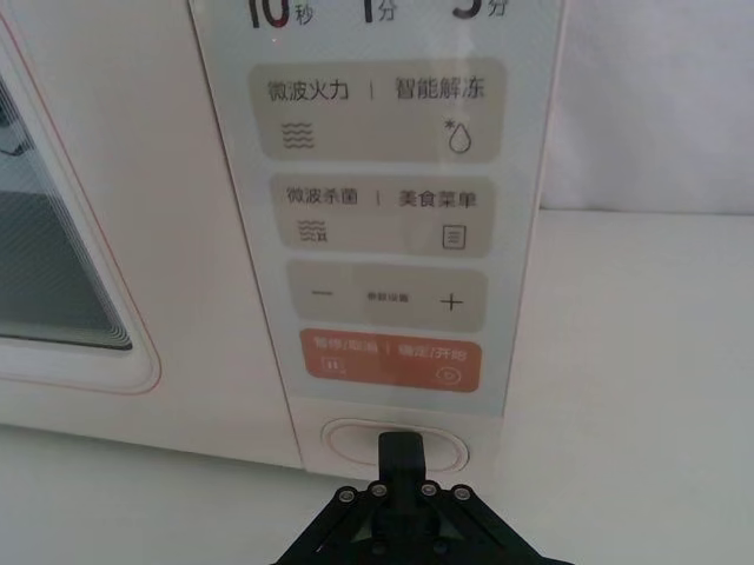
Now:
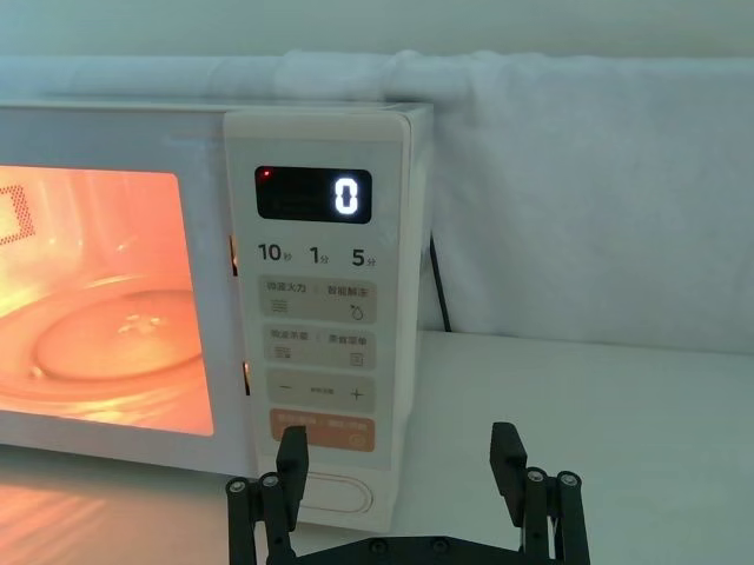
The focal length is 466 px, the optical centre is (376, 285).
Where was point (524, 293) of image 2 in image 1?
[634, 150]
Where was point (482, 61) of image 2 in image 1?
out of view
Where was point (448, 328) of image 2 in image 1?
hidden
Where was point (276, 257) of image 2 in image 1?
[279, 18]
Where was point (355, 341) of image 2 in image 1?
[452, 202]
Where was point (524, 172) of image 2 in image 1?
out of view
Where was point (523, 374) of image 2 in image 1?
[636, 259]
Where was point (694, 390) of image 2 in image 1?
out of view
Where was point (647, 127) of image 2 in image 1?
out of view
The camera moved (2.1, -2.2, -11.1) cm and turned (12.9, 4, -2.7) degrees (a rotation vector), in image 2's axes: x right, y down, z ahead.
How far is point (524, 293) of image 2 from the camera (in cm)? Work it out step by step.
In image 1: (634, 150)
Lens distortion: small
Without the rotation = (634, 150) rotated by (-12.9, -4, 2.7) degrees = (588, 272)
Parallax in x = 588 − 524 = 64 px
Pixels from centre = 588 − 376 = 212 px
Depth = (focal length × move right − pixels from centre × move ahead) ÷ parallax = (466 × 2.1 − 212 × (-11.1)) ÷ 64 = (978.6 − (-2353.2)) ÷ 64 = 3331.8 ÷ 64 = 52.1 cm
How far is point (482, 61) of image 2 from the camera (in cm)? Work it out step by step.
In image 1: out of view, so can't triangulate
Depth by eye ≈ 43.2 cm
